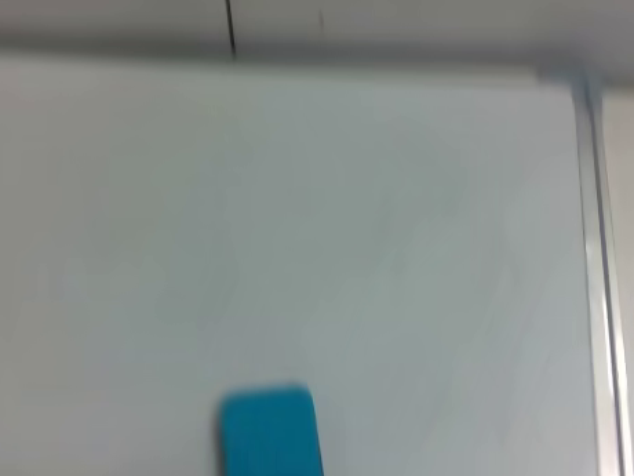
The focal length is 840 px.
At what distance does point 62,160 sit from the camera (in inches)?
24.27

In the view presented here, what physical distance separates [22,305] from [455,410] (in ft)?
0.92

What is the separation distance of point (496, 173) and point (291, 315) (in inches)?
8.41

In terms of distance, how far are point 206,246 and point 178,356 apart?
3.82 inches

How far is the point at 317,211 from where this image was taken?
0.62 metres

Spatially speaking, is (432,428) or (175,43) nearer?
(432,428)

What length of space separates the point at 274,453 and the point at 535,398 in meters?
0.16

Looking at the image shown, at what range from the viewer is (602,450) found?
1.581 feet

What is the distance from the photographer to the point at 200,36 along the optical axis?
67.2 centimetres

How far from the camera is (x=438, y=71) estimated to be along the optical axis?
724 millimetres

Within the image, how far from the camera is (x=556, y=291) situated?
56.7 cm

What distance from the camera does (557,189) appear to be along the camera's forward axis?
64.1cm

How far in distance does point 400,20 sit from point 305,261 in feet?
0.74

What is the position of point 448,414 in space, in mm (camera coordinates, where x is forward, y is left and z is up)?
(496, -77, -104)

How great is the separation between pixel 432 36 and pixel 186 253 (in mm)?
276

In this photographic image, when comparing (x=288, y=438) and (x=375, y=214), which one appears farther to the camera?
(x=375, y=214)

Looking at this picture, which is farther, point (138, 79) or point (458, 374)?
point (138, 79)

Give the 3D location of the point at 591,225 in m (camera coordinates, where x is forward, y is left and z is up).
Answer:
(0.615, -0.198, 0.009)

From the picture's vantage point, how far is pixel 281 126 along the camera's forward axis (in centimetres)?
68.6

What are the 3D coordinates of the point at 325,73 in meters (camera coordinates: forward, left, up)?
(0.723, -0.008, 0.140)

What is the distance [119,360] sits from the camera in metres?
0.51
